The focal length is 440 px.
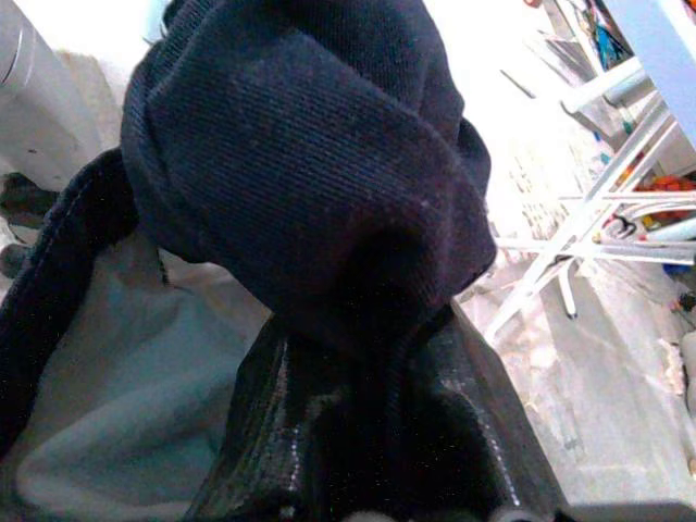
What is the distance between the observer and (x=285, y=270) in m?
0.06

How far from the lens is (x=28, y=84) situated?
357 millimetres

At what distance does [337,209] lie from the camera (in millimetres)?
56

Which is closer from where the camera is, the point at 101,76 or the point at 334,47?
the point at 334,47

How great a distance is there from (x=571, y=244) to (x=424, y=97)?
903 mm

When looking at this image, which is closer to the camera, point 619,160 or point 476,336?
point 476,336

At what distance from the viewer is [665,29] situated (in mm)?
455

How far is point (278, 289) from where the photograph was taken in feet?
0.20

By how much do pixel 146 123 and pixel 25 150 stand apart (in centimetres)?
45.7

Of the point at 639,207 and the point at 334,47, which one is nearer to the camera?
the point at 334,47

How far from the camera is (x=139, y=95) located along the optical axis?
66 millimetres

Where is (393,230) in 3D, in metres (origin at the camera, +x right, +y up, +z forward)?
(0.006, 0.003, 0.059)

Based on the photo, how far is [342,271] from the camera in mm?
62

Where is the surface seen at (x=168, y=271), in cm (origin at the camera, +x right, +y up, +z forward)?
(-4.5, -0.4, 10.9)

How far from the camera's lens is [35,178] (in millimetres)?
483

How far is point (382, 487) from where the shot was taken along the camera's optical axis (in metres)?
0.06

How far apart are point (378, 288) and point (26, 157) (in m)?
0.49

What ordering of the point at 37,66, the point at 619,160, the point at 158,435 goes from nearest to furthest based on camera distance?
the point at 158,435 → the point at 37,66 → the point at 619,160

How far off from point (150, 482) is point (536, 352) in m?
1.23

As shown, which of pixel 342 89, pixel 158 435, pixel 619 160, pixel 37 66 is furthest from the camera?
pixel 619 160

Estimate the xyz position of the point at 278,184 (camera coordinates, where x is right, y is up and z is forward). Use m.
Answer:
(-0.009, 0.009, 0.057)

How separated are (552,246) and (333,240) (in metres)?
0.91
